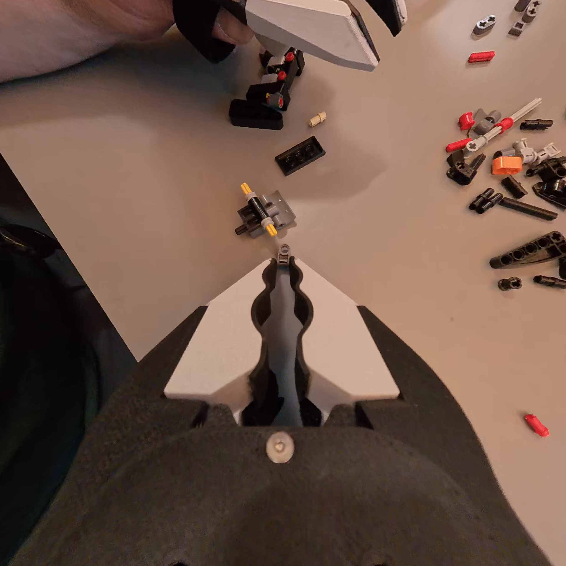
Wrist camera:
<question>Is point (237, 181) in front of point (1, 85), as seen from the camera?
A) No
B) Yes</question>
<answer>B</answer>
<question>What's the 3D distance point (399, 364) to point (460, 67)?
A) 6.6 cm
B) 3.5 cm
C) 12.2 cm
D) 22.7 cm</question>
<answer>D</answer>
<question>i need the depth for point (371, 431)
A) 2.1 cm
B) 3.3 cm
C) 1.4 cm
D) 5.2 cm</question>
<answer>D</answer>
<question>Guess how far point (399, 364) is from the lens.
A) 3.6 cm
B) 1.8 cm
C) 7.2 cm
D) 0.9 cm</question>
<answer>C</answer>
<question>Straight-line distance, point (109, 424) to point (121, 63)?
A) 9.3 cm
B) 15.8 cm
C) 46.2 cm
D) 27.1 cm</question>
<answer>D</answer>
